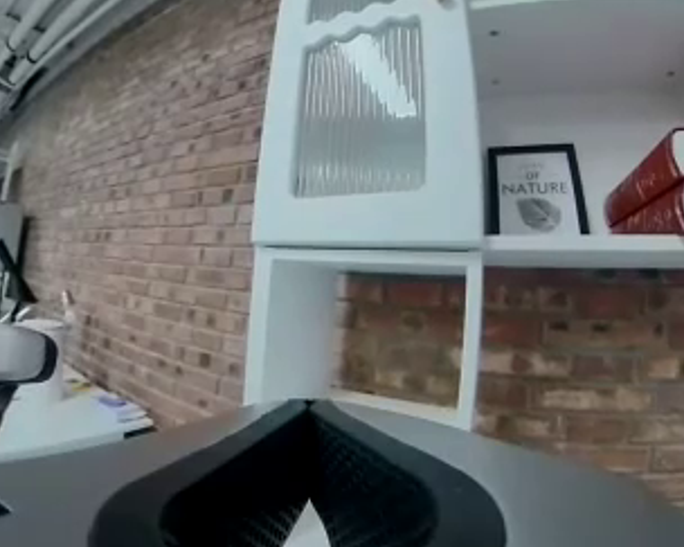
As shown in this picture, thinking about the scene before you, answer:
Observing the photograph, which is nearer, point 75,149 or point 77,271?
point 77,271

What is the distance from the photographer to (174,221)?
1000 millimetres

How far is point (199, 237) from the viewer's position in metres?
0.947

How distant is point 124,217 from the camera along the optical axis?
1129mm

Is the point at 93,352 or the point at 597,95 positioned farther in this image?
the point at 93,352

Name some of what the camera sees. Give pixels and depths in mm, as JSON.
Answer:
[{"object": "door", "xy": [358, 84], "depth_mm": 411}]

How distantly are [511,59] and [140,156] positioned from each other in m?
1.246

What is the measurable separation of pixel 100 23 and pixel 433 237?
2329 millimetres

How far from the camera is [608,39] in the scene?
36.0 cm

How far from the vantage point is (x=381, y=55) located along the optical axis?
399mm

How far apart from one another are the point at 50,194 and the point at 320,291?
1878mm

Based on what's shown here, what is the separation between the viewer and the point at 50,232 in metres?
1.456

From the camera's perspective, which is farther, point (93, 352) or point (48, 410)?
point (93, 352)

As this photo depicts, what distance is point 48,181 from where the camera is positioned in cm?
154.3

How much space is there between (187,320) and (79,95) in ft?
5.458

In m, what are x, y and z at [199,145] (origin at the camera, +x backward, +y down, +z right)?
(-0.978, -0.406, -0.457)

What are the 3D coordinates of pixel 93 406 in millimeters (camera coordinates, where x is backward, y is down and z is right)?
(-920, 452, -791)

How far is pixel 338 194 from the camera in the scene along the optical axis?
416mm
